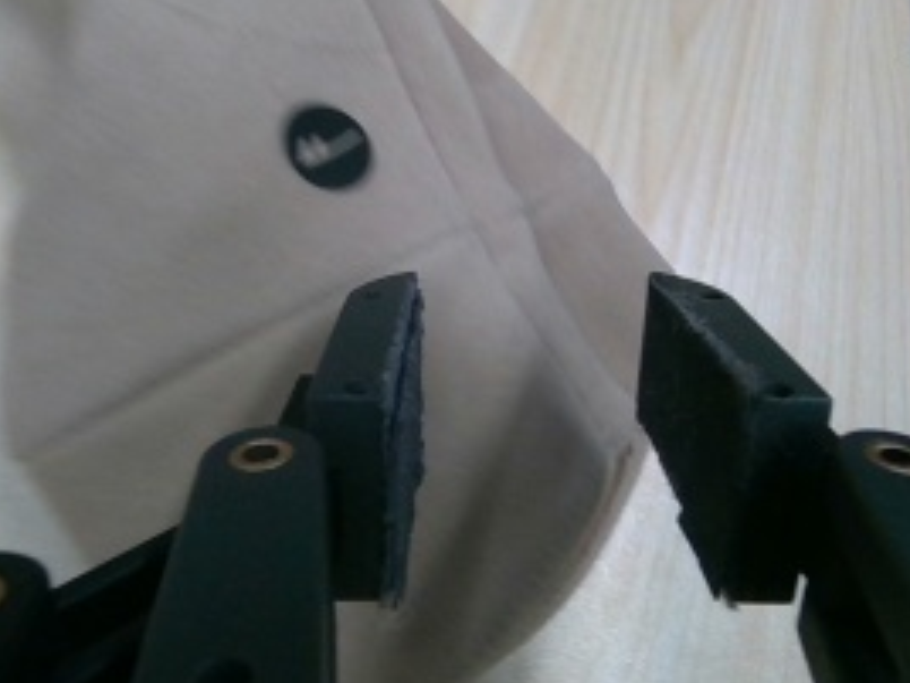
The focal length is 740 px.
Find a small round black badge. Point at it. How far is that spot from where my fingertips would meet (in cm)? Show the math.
Where the fingertips would meet: pixel (531, 338), depth: about 11.4 cm
Small round black badge: pixel (327, 141), depth: about 15.1 cm
Ahead = object depth - fingertip depth = 15.1 - 11.4 = 3.7 cm
Right of the fingertips: about -3.8 cm
Down from the fingertips: about -3.8 cm
Total distance = sqrt(ahead^2 + right^2 + down^2) = sqrt(3.7^2 + (-3.8)^2 + (-3.8)^2) = 6.5 cm
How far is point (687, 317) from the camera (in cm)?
9.0
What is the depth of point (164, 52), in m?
0.150
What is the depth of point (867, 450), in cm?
6.9
